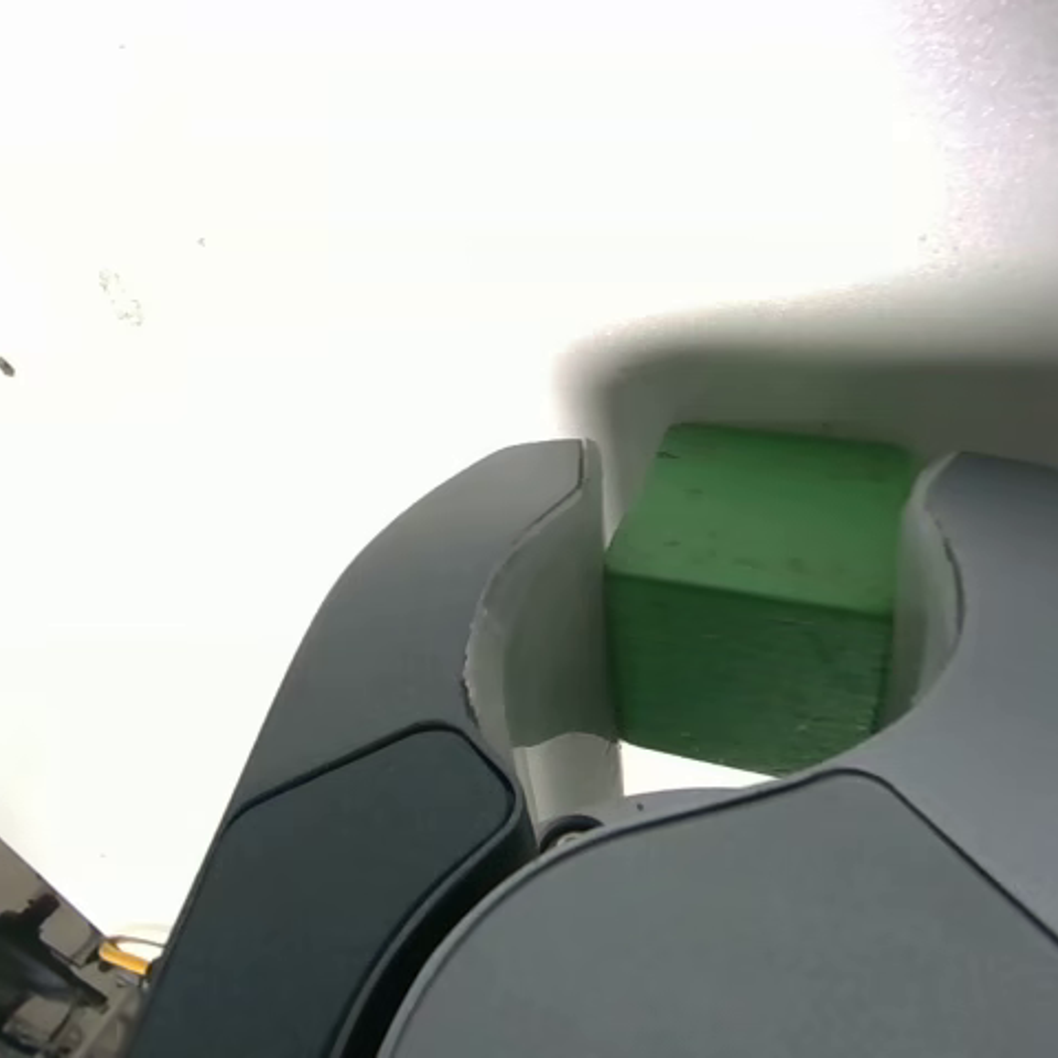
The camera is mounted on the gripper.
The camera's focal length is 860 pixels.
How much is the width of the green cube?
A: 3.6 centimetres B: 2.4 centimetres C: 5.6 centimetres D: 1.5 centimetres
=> A
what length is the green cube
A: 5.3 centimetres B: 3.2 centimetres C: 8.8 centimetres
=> A
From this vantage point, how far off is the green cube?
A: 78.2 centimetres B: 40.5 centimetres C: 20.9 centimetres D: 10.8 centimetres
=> D
